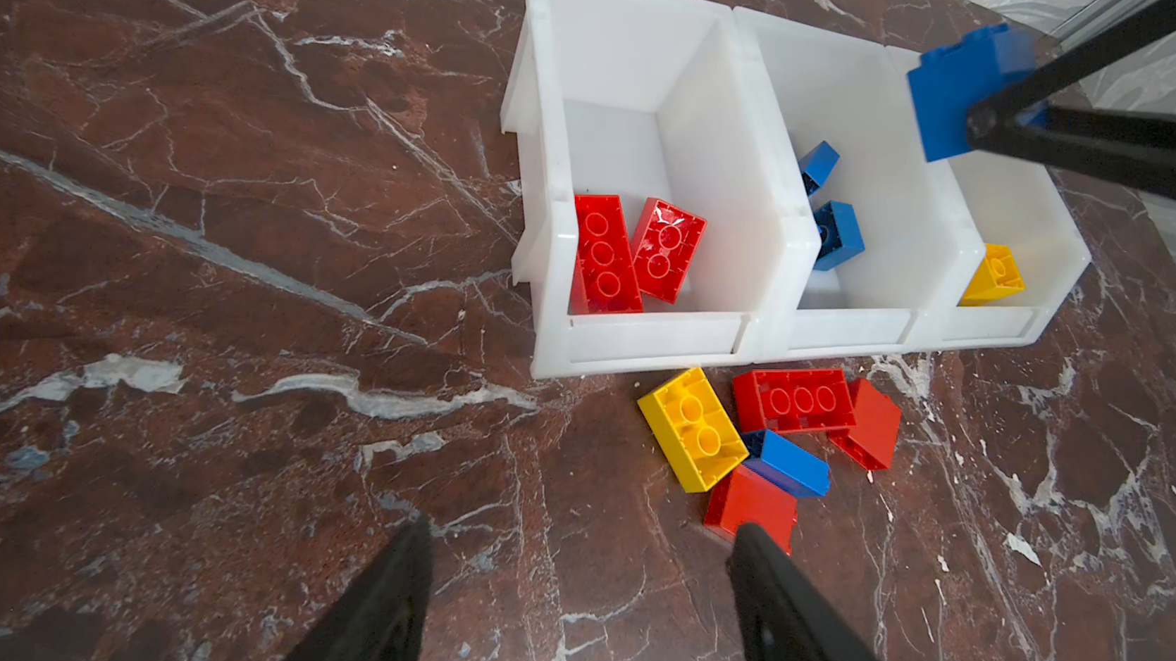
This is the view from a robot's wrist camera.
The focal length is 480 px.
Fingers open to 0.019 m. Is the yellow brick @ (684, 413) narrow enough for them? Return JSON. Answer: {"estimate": false}
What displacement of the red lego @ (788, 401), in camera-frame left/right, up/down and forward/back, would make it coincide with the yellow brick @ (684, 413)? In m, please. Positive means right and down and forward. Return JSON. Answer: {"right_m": -0.059, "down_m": 0.003, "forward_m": -0.013}
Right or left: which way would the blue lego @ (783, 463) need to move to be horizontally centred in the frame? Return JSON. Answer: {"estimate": "left"}
